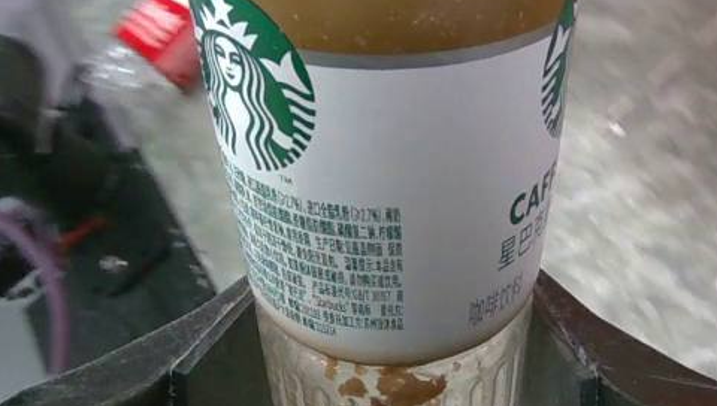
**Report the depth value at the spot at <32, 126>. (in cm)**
41.8 cm

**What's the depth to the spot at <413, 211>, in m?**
0.085 m

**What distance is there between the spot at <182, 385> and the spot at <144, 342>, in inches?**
0.7 in

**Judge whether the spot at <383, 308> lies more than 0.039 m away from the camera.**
Yes

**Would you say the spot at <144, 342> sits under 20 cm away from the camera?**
Yes

